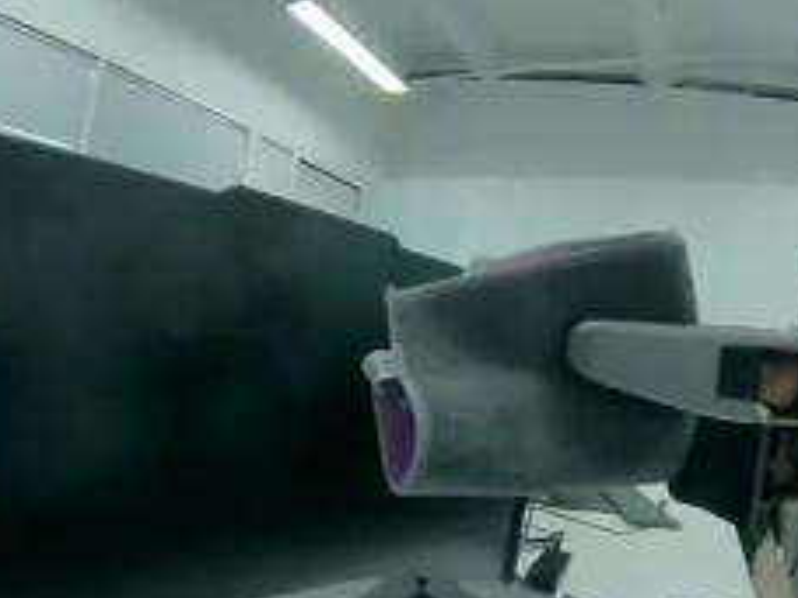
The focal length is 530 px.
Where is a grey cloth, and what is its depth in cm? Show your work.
Position in the image: (484, 407)
Edge pixels: (522, 253), (546, 490)
Size in pixels = √((546 - 522)² + (490 - 253)²) = 238 px
Actual size ≈ 9.8 cm
Depth = focal length · actual size / size in pixels = 530 · 9.8 / 238 = 21.8 cm
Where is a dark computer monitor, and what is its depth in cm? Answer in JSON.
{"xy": [8, 400], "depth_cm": 17.5}
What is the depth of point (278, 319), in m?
0.274
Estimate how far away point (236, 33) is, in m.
3.204
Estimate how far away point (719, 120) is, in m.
3.744
